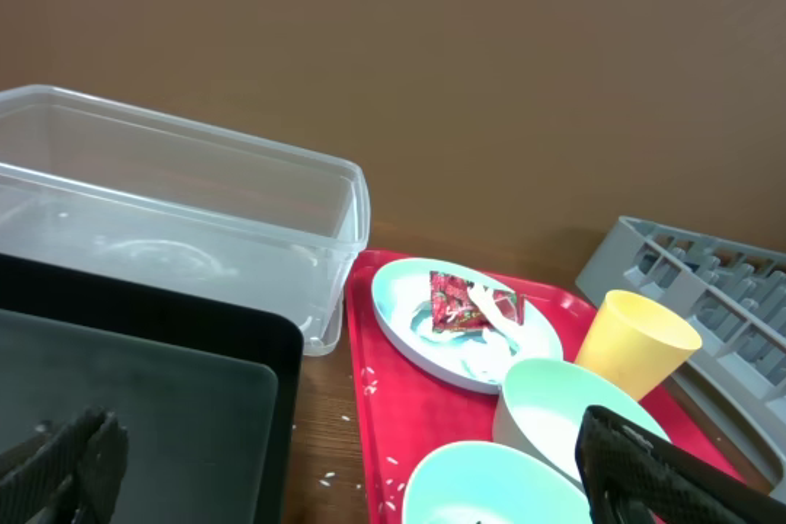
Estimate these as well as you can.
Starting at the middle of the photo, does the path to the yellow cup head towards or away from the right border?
towards

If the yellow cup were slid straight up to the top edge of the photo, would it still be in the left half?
no

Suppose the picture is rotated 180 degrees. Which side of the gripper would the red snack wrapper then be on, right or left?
left

